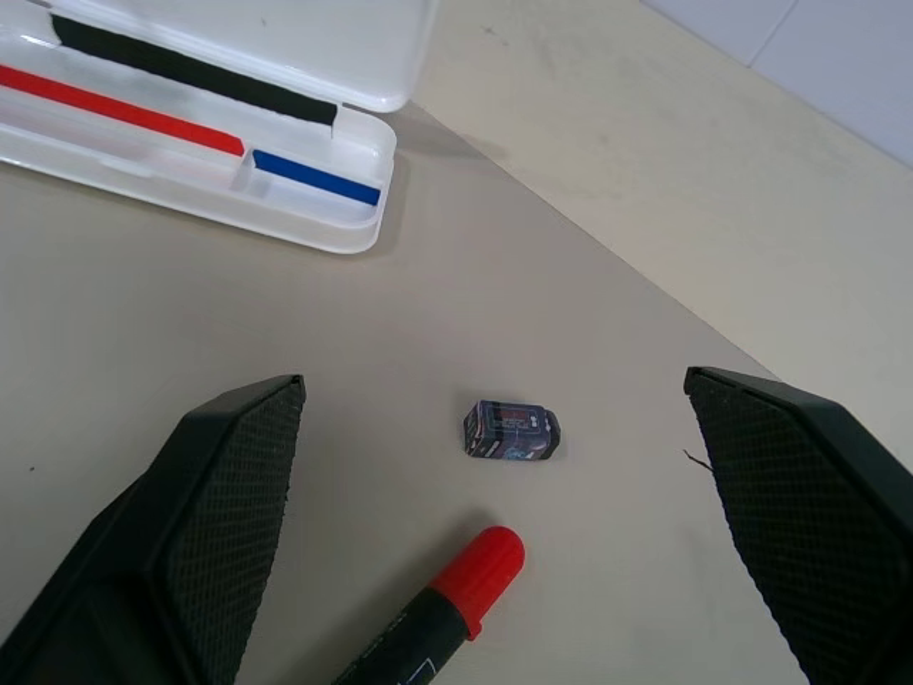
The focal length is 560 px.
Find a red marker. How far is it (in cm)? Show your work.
Pixel: (407, 655)
Opposite edges: (414, 599), (460, 645)
Span in pixels = sqrt((460 - 414)**2 + (645 - 599)**2) = 65 px
True span ~ 1.8 cm
Distance = focal length * true span / span in pixels = 560 * 1.8 / 65 = 15.5 cm
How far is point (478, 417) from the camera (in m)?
0.198
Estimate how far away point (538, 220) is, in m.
0.318
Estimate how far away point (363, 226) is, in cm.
22.7
